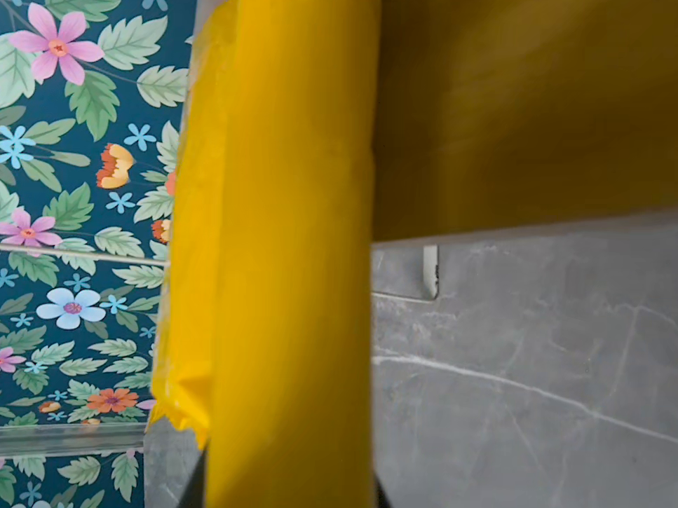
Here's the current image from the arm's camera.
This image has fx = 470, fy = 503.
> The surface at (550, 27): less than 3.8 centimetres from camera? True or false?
False
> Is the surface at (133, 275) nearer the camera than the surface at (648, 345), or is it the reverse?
The surface at (648, 345)
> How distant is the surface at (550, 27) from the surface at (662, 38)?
1.9 centimetres
